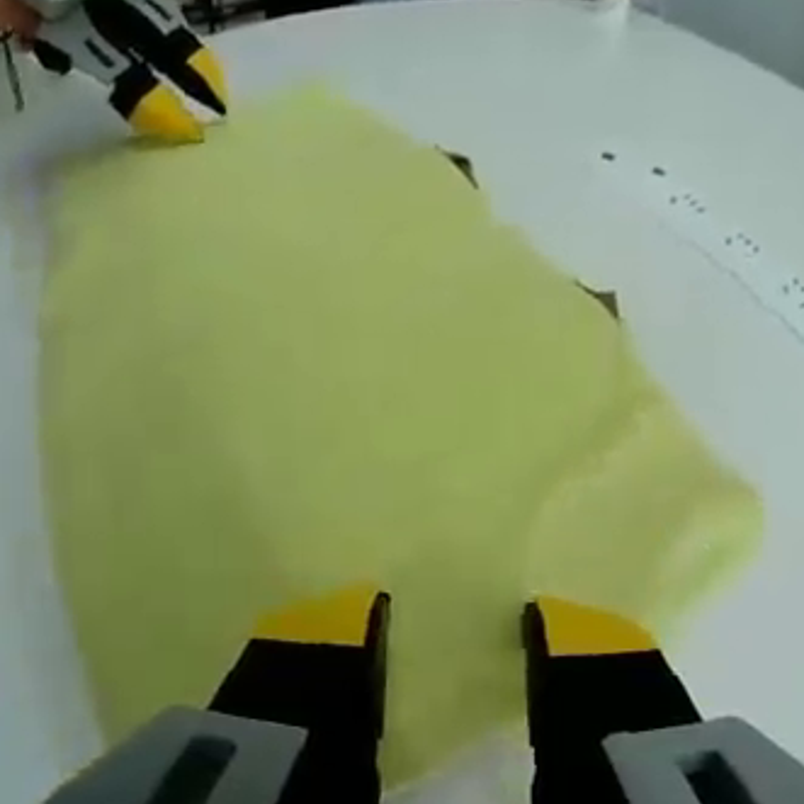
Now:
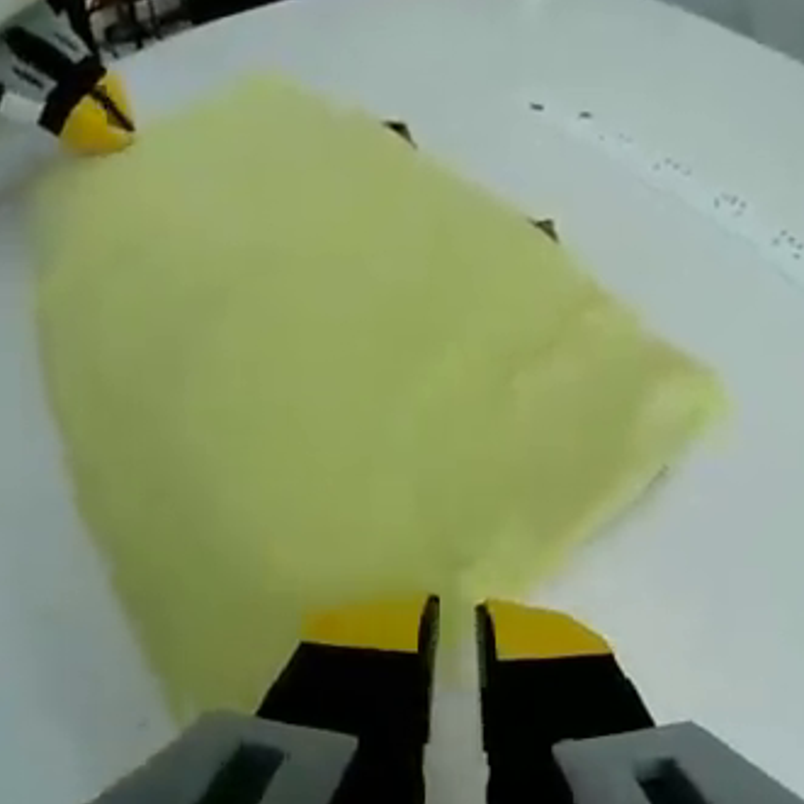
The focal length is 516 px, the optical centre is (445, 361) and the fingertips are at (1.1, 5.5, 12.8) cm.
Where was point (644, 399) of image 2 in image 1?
[686, 523]
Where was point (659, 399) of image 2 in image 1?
[700, 527]
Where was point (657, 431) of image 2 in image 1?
[689, 565]
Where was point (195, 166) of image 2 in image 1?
[244, 173]
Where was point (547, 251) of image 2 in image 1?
[606, 330]
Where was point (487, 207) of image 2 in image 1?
[545, 267]
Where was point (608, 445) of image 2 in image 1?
[643, 568]
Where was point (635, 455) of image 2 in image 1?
[664, 588]
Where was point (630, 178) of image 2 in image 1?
[698, 251]
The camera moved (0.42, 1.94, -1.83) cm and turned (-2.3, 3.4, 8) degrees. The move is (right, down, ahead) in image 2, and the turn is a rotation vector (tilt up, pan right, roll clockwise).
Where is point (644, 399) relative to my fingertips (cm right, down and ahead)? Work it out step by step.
In image 1: (686, 523)
Lens distortion: too large to triangulate
Depth by eye ≈ 16.6 cm
Right of the camera ≈ 6.8 cm
Down from the camera ≈ 1.3 cm
Offset = (right, down, depth) − fingertips = (6.8, 1.3, 16.6) − (1.1, 5.5, 12.8) = (5.7, -4.2, 3.8) cm
Is that point where the fingertips would close? no
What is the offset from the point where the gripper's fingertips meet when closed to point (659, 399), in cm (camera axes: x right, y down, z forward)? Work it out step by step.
In image 1: (700, 527)
Lens distortion: too large to triangulate
Depth by eye ≈ 16.7 cm
Right of the camera ≈ 7.4 cm
Down from the camera ≈ 1.3 cm
Offset = (right, down, depth) − fingertips = (7.4, 1.3, 16.7) − (1.1, 5.5, 12.8) = (6.3, -4.2, 3.9) cm
Is that point where the fingertips would close? no
